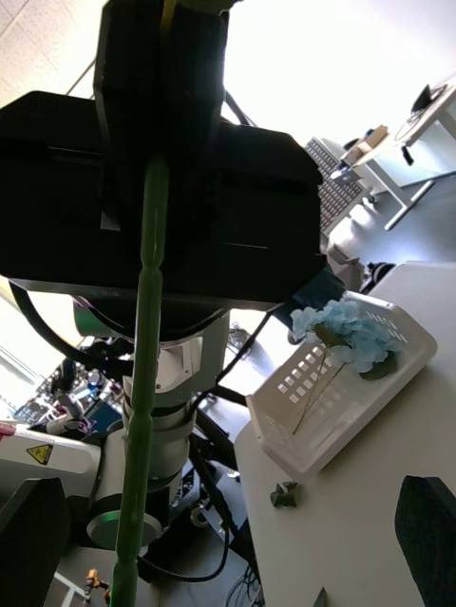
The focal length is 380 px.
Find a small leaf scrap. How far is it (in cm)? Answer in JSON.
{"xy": [284, 493], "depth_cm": 71.4}
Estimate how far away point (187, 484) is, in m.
2.580
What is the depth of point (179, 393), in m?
0.333
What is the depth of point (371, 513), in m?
0.551
